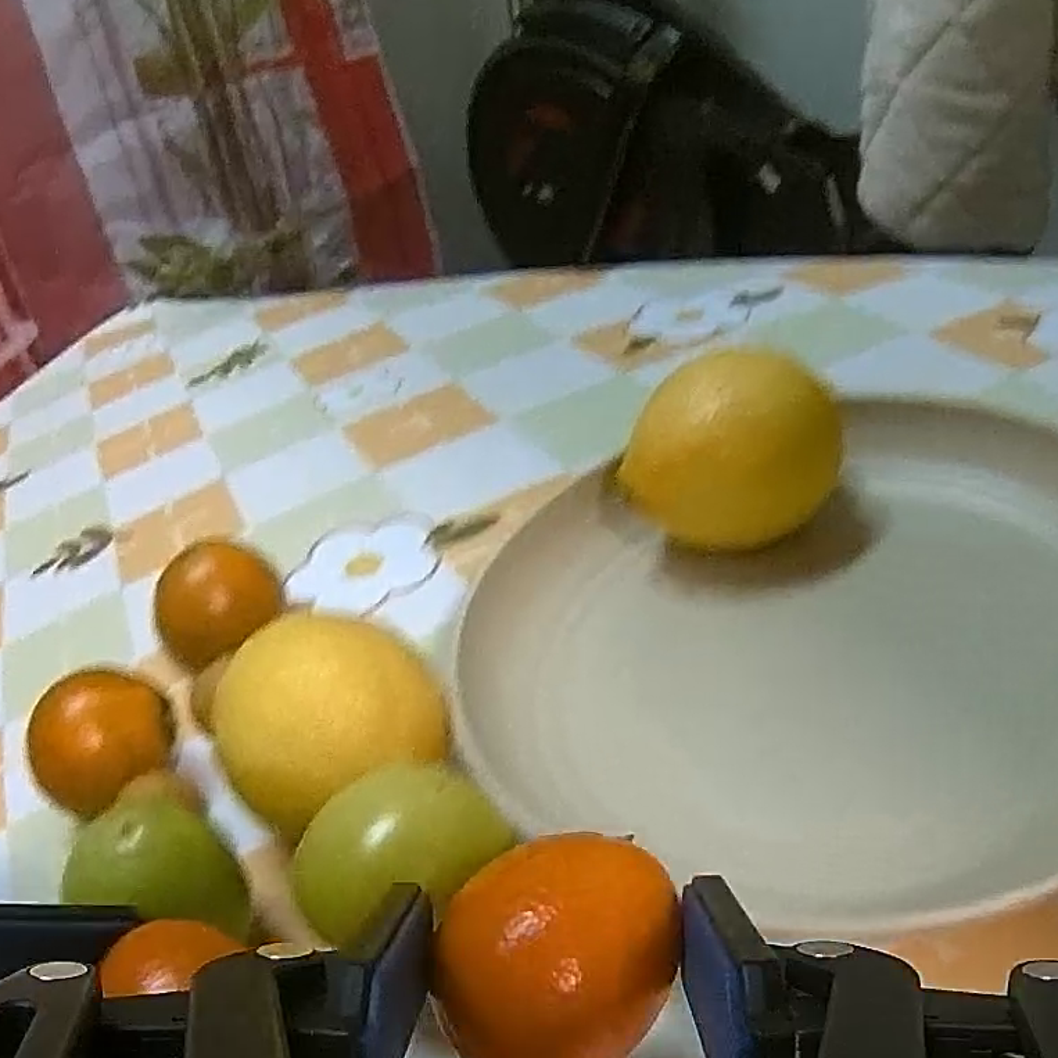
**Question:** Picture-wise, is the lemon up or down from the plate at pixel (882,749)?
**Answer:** up

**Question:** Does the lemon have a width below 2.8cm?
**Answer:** nope

